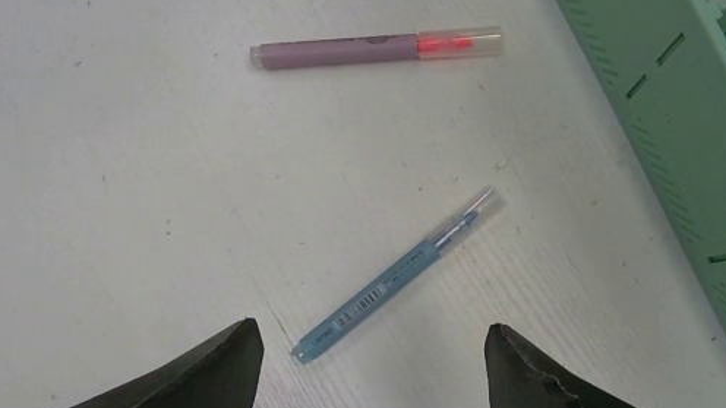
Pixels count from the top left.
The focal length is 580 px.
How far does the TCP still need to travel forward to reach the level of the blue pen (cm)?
around 8.5 centimetres

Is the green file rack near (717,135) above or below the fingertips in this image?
above

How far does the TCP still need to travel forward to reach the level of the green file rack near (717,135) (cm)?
around 8.4 centimetres

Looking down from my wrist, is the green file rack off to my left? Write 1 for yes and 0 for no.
0

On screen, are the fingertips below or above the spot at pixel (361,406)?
above

